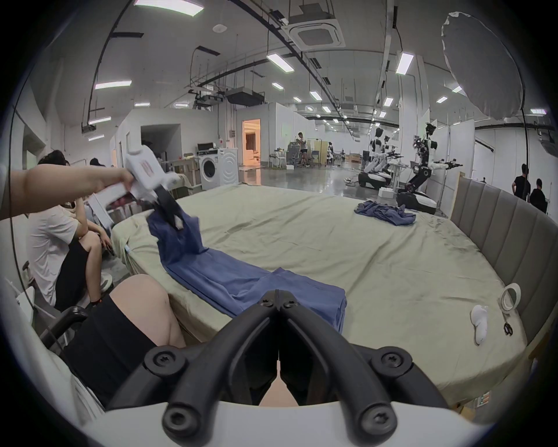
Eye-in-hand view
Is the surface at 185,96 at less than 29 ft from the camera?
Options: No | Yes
Yes
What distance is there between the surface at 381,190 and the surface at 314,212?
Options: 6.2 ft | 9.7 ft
9.7 ft
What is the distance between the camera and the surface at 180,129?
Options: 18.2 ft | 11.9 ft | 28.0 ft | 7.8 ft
18.2 ft
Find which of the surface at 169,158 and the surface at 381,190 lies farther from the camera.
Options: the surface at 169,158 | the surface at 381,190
the surface at 169,158
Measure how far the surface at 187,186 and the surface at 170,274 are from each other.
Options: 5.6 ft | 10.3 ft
5.6 ft
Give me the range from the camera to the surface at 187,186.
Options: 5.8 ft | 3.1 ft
5.8 ft
